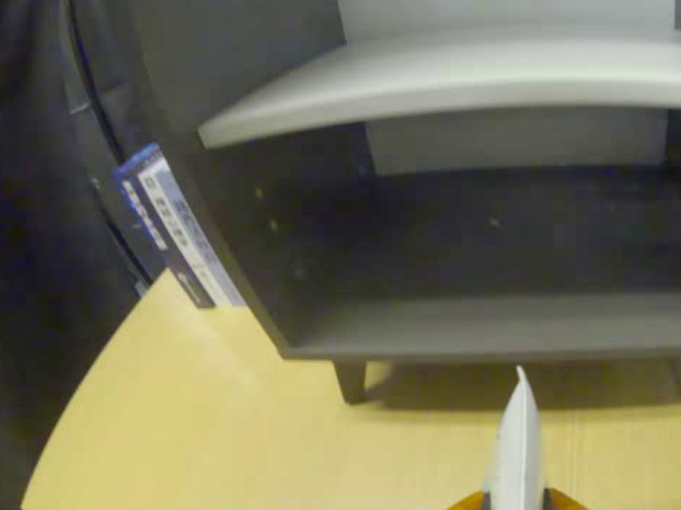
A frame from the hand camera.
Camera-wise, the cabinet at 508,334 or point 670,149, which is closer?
cabinet at 508,334
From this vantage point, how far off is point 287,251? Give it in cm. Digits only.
37.1
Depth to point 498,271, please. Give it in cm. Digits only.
36.2
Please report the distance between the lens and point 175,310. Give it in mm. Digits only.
670
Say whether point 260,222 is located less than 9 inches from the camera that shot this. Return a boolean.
false
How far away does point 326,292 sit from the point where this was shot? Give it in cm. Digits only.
40.8
